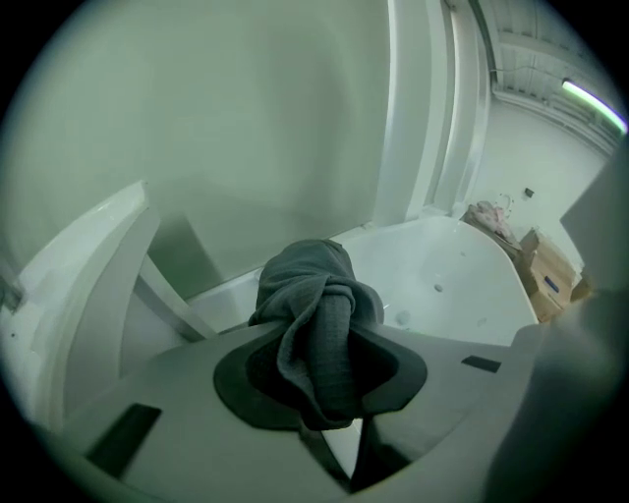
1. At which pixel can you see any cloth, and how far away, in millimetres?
[320, 325], 96 millimetres
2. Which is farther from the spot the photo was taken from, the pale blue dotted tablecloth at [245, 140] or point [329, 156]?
I can't find the pale blue dotted tablecloth in this picture.
